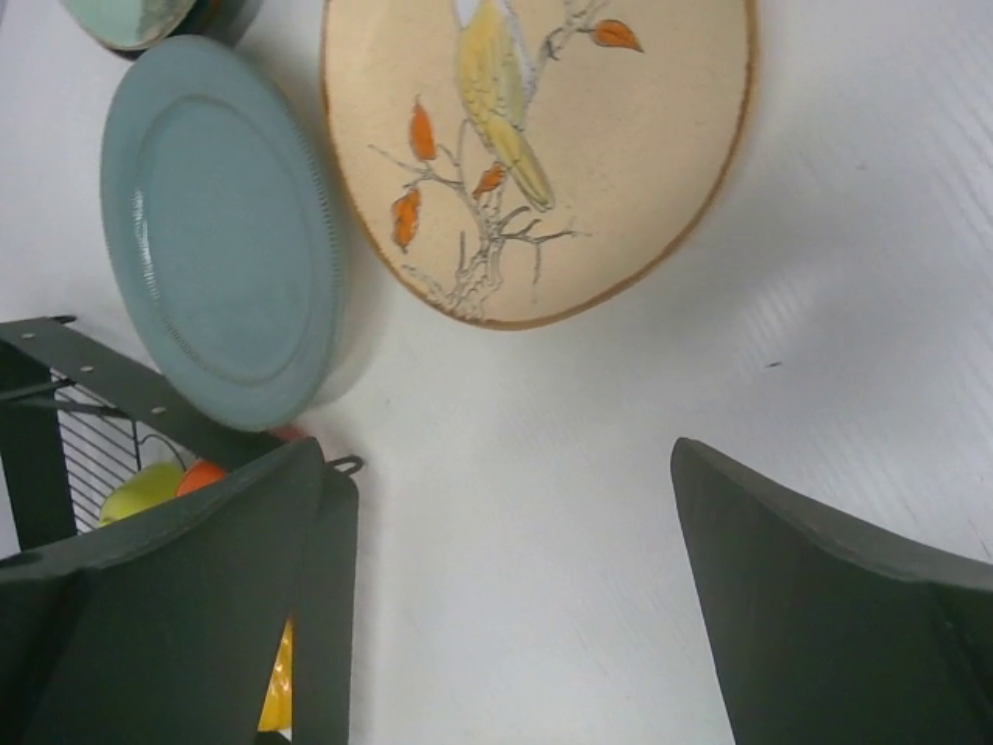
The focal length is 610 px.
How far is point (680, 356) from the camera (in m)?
0.26
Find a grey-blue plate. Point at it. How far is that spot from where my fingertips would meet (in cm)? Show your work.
Where the fingertips would meet: at (492, 452), depth ≈ 14.9 cm
Grey-blue plate: at (219, 200), depth ≈ 35.3 cm
Forward = object depth − fingertip depth = 35.3 − 14.9 = 20.4 cm
Right of the fingertips ≈ -16.3 cm
Down from the fingertips ≈ -12.3 cm
Total distance = √(forward² + right² + down²) = √(20.4² + (-16.3)² + (-12.3)²) = 28.9 cm
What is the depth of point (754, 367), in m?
0.24
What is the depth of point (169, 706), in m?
0.08
